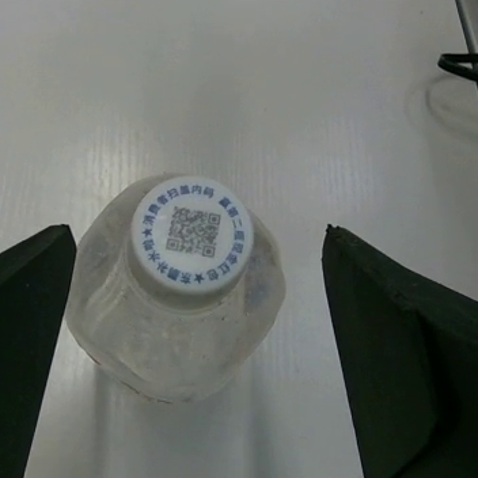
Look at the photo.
Is the white QR-printed cap at (192, 230) less than 4 cm from where the fingers end? Write 1 for yes and 0 for no. 1
The gripper needs to line up with the white-capped bottle at (177, 289); what side-to-side move does that take (centimeters)? Just the number. Use signs: + is right. -0.2
